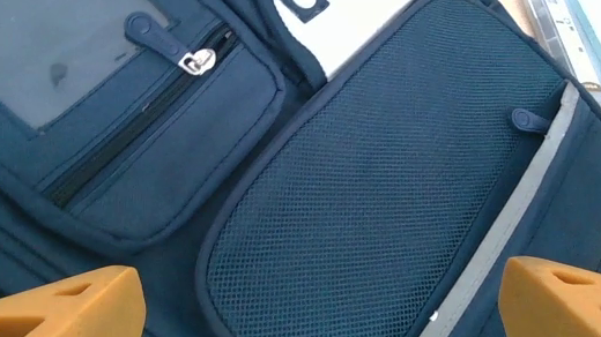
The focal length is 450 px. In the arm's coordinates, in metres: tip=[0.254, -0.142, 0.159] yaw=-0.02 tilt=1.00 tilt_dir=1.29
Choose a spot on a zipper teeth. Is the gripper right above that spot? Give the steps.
Zipper teeth: at (61, 192)
Spot straight below the gripper: (227, 313)
Error right in the image ≈ -0.065 m
Error up in the image ≈ 0.039 m
Image right, in the arm's axes = (cos(yaw), sin(yaw)) = (cos(-0.02), sin(-0.02)) = (1.000, -0.020)
Image up, in the arm's axes = (-sin(yaw), cos(yaw)) = (0.020, 1.000)
Move = error right × image right + error up × image up = -0.065 × (1.000, -0.020) + 0.039 × (0.020, 1.000) = (-0.064, 0.040) m
Goal = tip + move = (0.254, -0.142) + (-0.064, 0.040) = (0.190, -0.102) m
Distance to move = √((-0.064)² + 0.040²) = 0.075 m
Lined up (within 0.02 m)? 0.075 ≥ 0.02, so no
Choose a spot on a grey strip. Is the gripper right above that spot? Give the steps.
Grey strip: at (445, 319)
Spot straight below the gripper: (227, 313)
Error right in the image ≈ 0.093 m
Error up in the image ≈ 0.000 m
Image right, in the arm's axes = (cos(yaw), sin(yaw)) = (cos(-0.02), sin(-0.02)) = (1.000, -0.020)
Image up, in the arm's axes = (-sin(yaw), cos(yaw)) = (0.020, 1.000)
Move = error right × image right + error up × image up = 0.093 × (1.000, -0.020) + 0.000 × (0.020, 1.000) = (0.093, -0.002) m
Goal = tip + move = (0.254, -0.142) + (0.093, -0.002) = (0.347, -0.144) m
Distance to move = √(0.093² + (-0.002)²) = 0.093 m
Lined up (within 0.02 m)? 0.093 ≥ 0.02, so no
